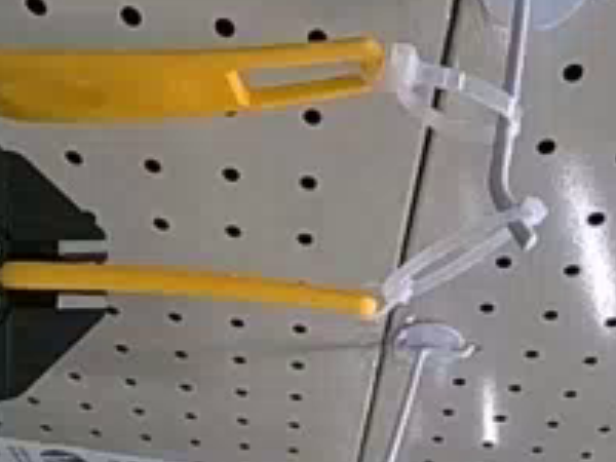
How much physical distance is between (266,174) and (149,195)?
4.8 cm

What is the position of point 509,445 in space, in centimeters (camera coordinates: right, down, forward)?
(11.5, 12.2, 36.4)

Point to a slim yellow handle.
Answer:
(214, 287)

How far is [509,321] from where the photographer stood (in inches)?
11.56

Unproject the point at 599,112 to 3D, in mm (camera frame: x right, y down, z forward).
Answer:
(98, -40, 219)

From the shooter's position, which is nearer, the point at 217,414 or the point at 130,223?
the point at 130,223

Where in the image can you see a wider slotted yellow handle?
(121,81)

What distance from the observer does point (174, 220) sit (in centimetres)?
27.2

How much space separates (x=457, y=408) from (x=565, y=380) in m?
0.06

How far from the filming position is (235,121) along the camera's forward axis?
23.7 cm

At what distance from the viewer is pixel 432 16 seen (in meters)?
0.20

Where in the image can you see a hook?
[509,152]

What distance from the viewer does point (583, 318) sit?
0.29 metres

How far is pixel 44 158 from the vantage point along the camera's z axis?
259 mm

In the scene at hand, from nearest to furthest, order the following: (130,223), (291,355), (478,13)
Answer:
(478,13) → (130,223) → (291,355)

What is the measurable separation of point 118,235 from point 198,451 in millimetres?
177

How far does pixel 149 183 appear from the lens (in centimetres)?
26.1

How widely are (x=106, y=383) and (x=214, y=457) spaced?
0.09m

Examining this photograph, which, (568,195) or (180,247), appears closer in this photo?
(568,195)

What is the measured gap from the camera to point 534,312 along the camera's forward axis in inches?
11.32
